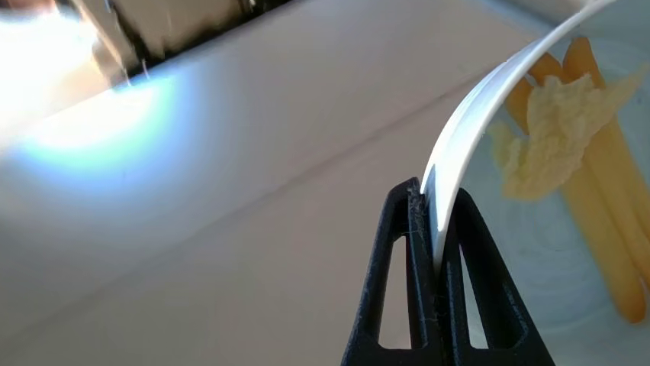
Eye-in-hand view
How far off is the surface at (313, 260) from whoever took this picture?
432mm, roughly.

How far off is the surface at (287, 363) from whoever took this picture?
366mm, roughly.

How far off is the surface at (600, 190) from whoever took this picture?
160mm, roughly.

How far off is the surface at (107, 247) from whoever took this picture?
523mm, roughly.

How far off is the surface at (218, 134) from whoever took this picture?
619mm, roughly.

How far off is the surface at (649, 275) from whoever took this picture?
165mm, roughly.

